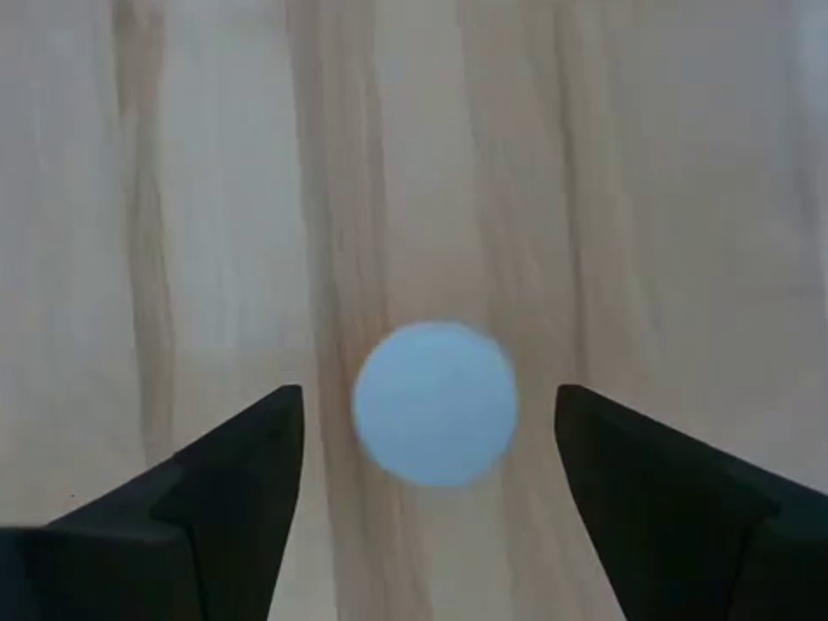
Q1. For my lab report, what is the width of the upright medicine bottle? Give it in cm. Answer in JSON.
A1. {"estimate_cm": 2.7}

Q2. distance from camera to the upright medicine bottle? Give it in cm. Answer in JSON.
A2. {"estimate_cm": 9.0}

